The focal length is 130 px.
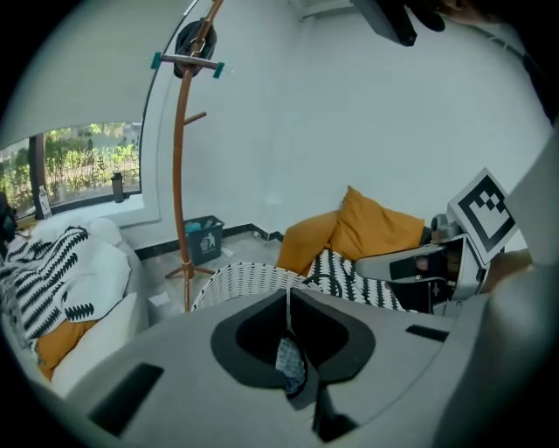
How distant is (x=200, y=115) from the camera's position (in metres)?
0.35

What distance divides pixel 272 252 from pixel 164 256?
85.7cm

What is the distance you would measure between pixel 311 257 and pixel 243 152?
94.0 centimetres

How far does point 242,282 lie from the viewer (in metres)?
0.42

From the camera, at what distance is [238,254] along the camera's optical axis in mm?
1021

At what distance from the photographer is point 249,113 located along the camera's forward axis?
0.83 meters

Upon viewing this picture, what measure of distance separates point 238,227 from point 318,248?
0.90 m

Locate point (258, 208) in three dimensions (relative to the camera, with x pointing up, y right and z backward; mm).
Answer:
(155, -237, -1317)

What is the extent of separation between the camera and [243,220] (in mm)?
1236

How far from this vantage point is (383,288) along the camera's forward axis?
0.46 m

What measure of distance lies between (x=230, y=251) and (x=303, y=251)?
76.9cm

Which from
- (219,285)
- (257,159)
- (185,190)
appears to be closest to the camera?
(219,285)

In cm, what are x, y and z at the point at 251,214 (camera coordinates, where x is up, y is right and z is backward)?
(9.1, -30.1, -128.3)

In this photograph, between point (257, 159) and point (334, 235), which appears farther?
point (257, 159)

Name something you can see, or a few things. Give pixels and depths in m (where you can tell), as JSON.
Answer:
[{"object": "wooden coat stand", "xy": [178, 176], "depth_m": 0.392}, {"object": "clothes", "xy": [290, 363]}, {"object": "bin", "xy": [203, 239], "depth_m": 0.772}]

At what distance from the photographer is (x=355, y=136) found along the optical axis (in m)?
0.78

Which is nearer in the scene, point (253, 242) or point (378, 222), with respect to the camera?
point (378, 222)

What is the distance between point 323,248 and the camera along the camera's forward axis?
0.63 metres
